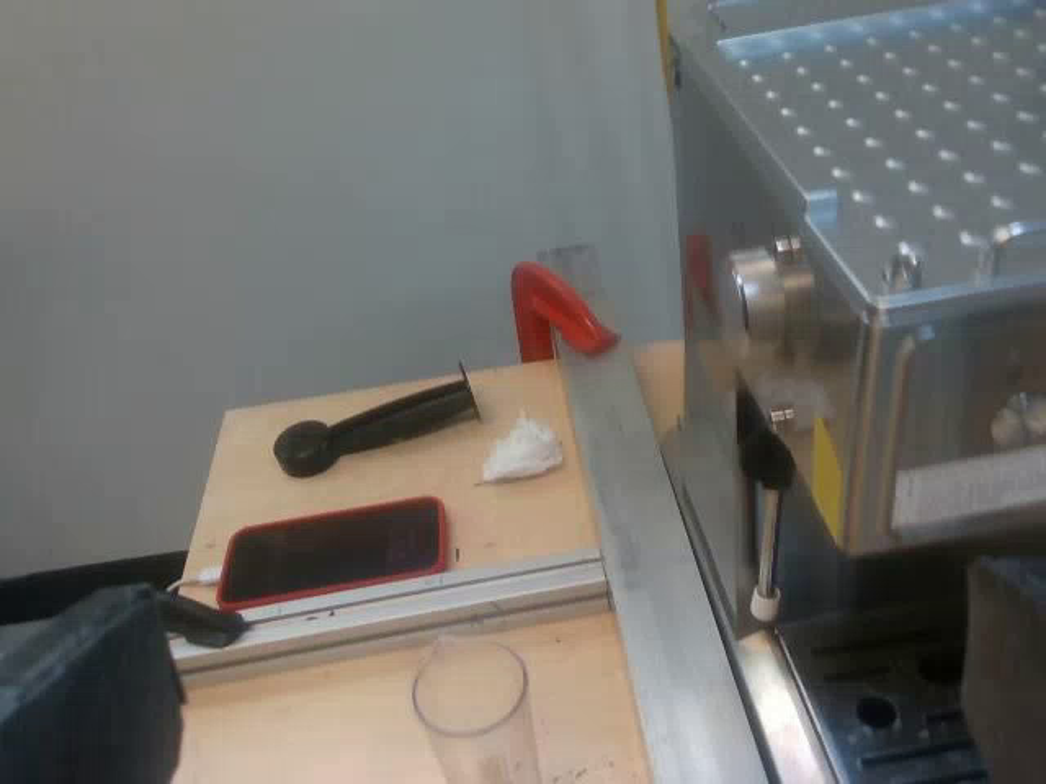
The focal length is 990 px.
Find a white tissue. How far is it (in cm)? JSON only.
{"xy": [523, 449], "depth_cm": 70.8}
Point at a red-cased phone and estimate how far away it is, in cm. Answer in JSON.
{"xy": [335, 552], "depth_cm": 66.0}
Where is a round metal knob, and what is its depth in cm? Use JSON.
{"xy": [768, 294], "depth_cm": 34.1}
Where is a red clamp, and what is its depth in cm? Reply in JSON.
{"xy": [556, 311], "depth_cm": 77.1}
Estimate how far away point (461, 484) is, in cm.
72.2
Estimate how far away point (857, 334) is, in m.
0.279
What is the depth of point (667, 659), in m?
0.514
